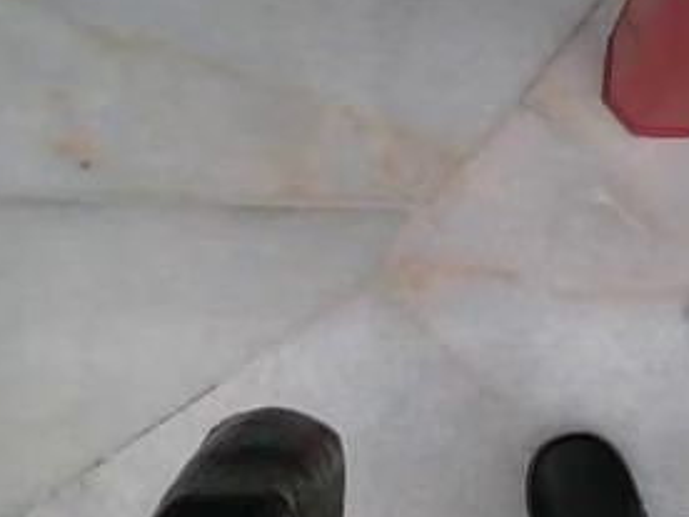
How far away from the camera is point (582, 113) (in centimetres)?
63.5

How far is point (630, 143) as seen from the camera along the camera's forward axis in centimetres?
62.9

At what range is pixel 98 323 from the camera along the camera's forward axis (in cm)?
66.4

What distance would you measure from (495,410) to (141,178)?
263mm

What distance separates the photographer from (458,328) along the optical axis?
63.2 cm

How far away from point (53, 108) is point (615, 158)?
1.148ft

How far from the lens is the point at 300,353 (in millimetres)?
645

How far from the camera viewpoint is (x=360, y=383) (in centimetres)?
63.7

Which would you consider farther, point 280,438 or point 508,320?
point 508,320

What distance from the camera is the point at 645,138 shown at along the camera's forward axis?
0.63 meters

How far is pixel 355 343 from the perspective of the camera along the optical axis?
0.64 meters

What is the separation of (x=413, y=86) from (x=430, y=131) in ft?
0.10

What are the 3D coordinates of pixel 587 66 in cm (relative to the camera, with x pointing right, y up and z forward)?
(15.1, 11.8, 63.8)

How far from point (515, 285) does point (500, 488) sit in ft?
0.41

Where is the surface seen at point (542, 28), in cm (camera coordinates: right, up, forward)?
(12.4, 14.1, 64.4)

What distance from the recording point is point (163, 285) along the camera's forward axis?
0.66 m

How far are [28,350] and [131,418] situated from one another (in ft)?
0.25

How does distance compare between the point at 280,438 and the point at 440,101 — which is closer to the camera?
the point at 280,438

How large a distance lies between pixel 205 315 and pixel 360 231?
109 millimetres

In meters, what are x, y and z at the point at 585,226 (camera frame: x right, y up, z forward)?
(0.150, 0.020, 0.628)

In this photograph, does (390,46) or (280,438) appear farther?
(390,46)
